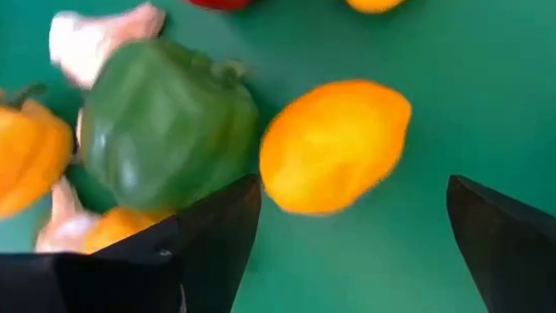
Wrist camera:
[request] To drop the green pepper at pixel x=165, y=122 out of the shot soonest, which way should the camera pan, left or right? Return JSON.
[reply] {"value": "right"}
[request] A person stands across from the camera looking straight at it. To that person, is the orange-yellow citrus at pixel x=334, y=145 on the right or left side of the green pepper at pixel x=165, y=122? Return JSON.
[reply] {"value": "left"}
